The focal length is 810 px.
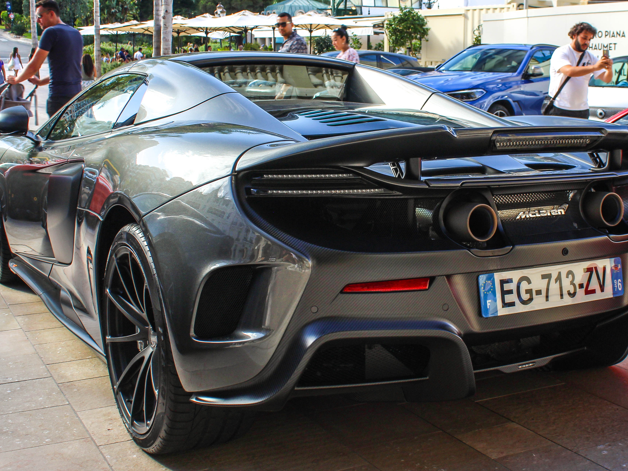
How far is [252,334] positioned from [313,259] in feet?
0.89

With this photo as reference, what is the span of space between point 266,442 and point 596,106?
11.5 m

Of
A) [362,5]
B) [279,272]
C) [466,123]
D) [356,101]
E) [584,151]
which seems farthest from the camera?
[362,5]

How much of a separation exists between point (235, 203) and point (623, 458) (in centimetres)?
155

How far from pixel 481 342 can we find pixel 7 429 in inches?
68.2

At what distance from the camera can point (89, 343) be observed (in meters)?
3.22

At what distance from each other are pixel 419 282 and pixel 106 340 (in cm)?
126

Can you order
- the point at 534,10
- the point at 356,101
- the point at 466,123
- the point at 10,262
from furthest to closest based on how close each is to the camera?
1. the point at 534,10
2. the point at 10,262
3. the point at 356,101
4. the point at 466,123

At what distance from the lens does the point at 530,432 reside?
284 cm

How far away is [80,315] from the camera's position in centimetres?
329

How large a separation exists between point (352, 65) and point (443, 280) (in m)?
1.86

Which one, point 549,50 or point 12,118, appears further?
point 549,50

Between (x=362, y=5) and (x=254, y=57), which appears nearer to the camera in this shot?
(x=254, y=57)

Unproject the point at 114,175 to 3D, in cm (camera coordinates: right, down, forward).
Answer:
(-69, -21, 285)

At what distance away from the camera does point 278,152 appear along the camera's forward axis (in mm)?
2191

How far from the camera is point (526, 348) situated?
2.62m

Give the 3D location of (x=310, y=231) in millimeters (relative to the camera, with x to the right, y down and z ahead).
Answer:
(-8, -10, 2191)

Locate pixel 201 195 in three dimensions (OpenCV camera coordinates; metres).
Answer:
(-0.32, -0.11, 2.34)

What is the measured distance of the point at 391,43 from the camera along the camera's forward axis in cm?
3262

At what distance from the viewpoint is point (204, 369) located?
230cm

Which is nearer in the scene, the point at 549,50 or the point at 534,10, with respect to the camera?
the point at 549,50

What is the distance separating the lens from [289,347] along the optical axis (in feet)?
7.06

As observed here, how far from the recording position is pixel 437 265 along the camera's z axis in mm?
2219
